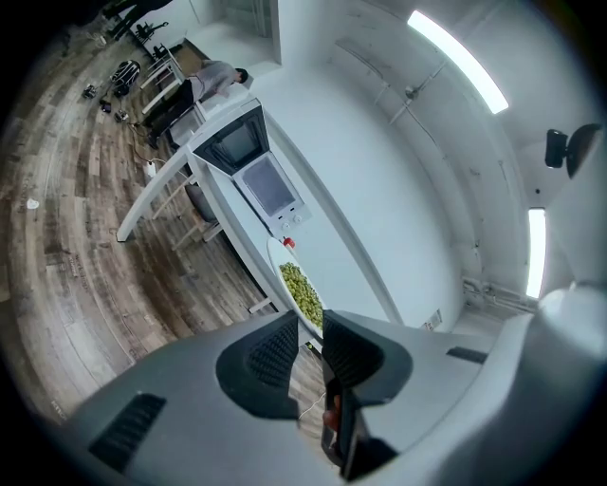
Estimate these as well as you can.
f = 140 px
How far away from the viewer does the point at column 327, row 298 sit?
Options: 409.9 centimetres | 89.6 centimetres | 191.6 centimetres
191.6 centimetres

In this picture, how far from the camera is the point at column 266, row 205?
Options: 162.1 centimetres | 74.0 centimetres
74.0 centimetres

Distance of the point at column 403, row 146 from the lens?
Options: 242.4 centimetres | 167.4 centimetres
167.4 centimetres

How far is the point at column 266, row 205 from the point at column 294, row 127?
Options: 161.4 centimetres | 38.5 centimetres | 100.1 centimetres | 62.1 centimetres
161.4 centimetres

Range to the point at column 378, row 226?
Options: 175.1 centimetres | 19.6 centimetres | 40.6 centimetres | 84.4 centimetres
175.1 centimetres

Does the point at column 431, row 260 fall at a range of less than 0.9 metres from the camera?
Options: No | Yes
No

